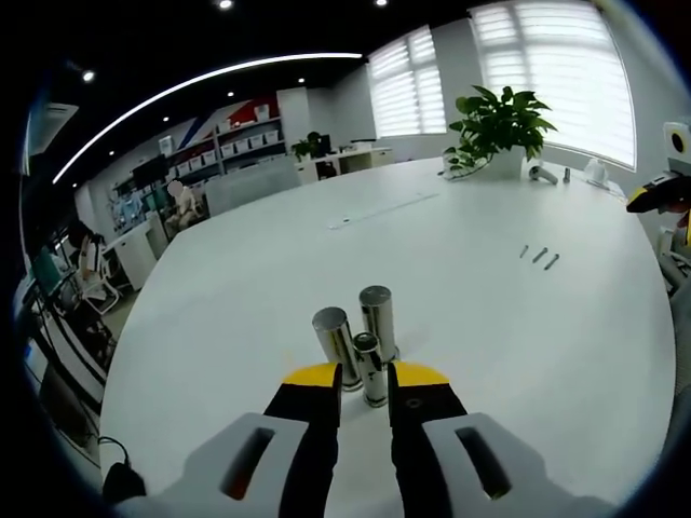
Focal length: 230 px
sensor-to-point <305, 318> distance:
8.6 inches.
camera depth of point <523, 356>:
5.3 inches.
point <369, 213> vs point <337, 103> farther:
Point <337, 103>.
point <377, 387> observed depth:
4.8 inches.
point <545, 230> distance to camera:
11.9 inches.
measured depth of point <180, 176>:
136.0 inches.
point <545, 230>–point <523, 356> distance:
11.4 inches.
point <337, 103> to point <305, 318> dist:
222.2 inches.
